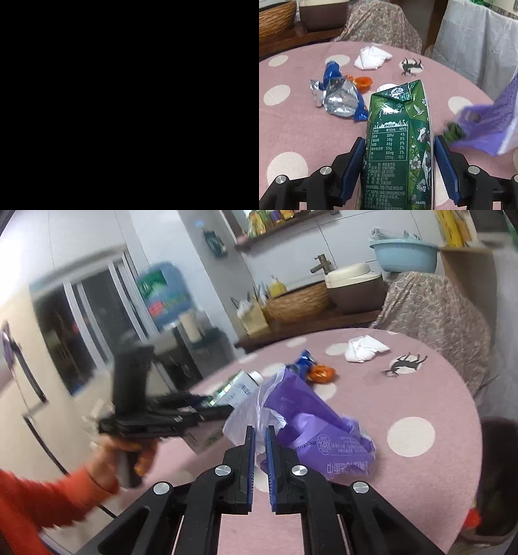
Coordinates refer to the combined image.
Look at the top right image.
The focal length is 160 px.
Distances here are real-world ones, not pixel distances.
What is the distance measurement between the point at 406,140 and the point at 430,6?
3.897 ft

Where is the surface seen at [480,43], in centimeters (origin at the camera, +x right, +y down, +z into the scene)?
(42.0, -28.4, 61.4)

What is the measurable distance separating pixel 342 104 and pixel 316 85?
0.063m

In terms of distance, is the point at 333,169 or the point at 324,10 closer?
the point at 333,169

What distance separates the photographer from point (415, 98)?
0.112 m

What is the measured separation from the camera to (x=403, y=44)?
91.2 cm

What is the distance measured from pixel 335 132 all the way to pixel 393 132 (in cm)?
17.2

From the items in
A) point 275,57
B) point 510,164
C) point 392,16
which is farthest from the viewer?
point 392,16

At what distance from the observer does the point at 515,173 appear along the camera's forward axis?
20.1cm

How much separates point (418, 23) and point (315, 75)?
105.6 centimetres

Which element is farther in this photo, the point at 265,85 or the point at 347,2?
the point at 347,2

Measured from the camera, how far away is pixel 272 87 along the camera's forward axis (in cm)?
30.5

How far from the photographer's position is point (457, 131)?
214 mm

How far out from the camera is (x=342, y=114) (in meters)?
0.258

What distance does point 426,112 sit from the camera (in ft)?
0.345

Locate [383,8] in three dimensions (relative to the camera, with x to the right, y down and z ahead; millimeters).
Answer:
(-33, -482, 707)

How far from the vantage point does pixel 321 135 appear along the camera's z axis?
0.237m

